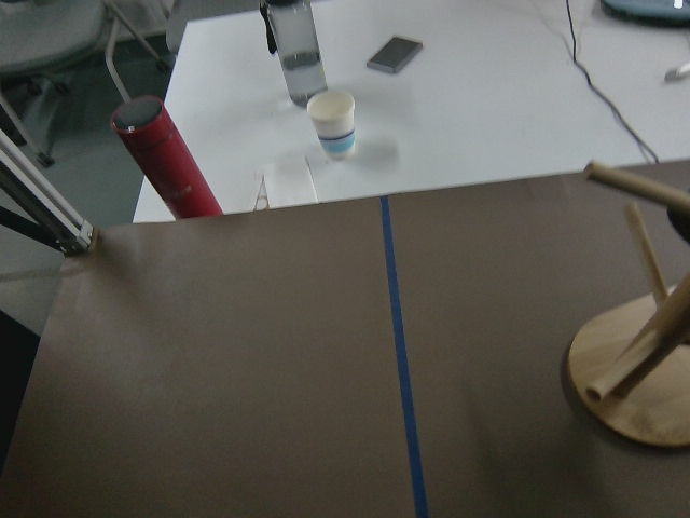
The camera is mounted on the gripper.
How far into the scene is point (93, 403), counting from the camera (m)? 0.529 m from the camera.
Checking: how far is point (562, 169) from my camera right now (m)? About 0.804 m from the camera.
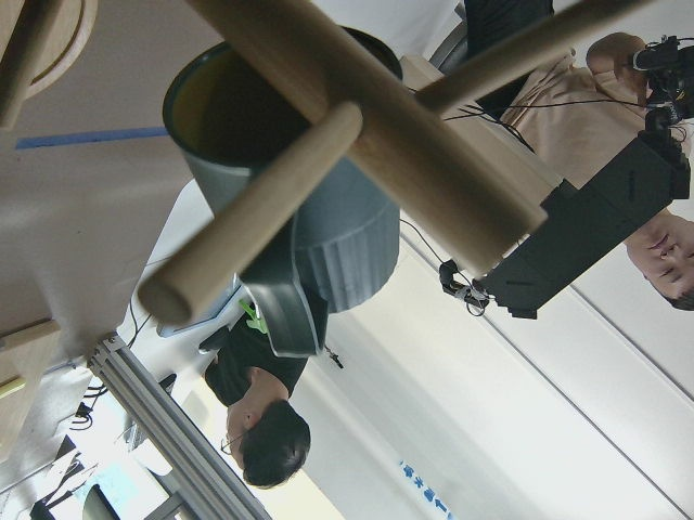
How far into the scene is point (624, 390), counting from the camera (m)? 2.372 m from the camera.
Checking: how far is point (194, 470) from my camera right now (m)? About 0.662 m from the camera.
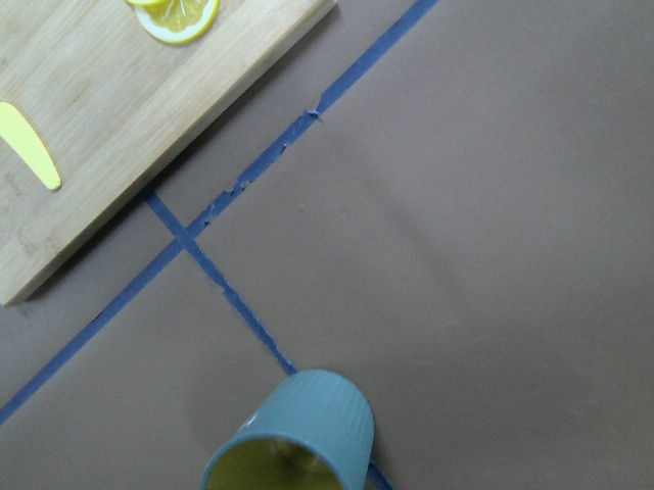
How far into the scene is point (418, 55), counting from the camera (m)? 0.300 m from the camera.
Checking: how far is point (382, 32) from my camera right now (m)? About 0.303 m from the camera.
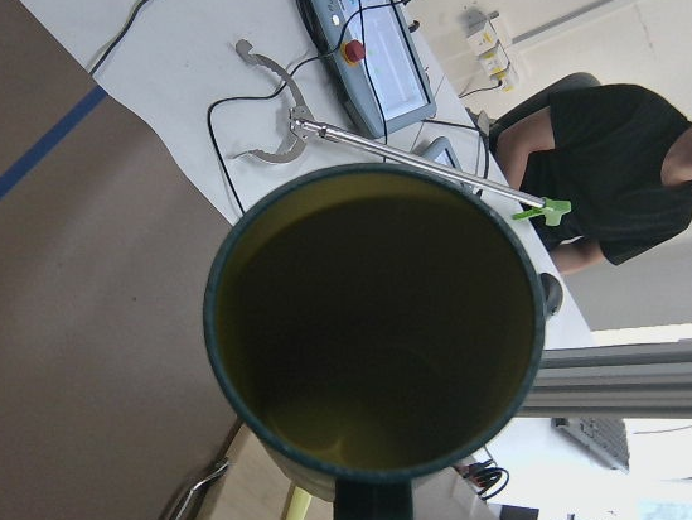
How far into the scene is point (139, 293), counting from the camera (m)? 0.446 m from the camera.
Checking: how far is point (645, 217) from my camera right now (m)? About 1.372 m from the camera.
